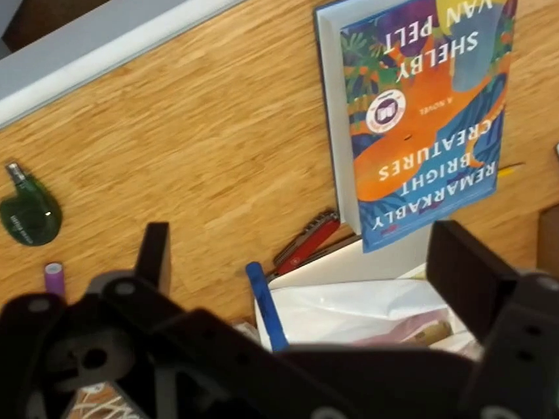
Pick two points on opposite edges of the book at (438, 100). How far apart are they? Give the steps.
True size ≈ 16.1 cm
Edge pixels: (327, 114), (506, 92)
Size in pixels = √((506 − 327)² + (114 − 92)²) = 180 px
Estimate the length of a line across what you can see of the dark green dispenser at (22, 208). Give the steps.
True size ≈ 5.2 cm
Edge pixels: (4, 227), (45, 186)
Size in pixels = √((45 − 4)² + (227 − 186)²) = 58 px
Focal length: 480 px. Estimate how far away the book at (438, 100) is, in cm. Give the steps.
Distance from the camera = focal length × true size / size in pixels = 480 × 16.1 / 180 = 42.9 cm
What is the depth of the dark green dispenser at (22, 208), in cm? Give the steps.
Distance from the camera = focal length × true size / size in pixels = 480 × 5.2 / 58 = 43.0 cm
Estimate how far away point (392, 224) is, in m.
0.48
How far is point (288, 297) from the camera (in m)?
0.57
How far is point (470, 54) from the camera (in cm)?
39.5
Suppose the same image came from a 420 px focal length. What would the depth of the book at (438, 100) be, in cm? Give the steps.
Distance from the camera = focal length × true size / size in pixels = 420 × 16.1 / 180 = 37.6 cm
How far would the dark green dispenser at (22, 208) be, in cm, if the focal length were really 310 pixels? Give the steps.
Distance from the camera = focal length × true size / size in pixels = 310 × 5.2 / 58 = 27.8 cm
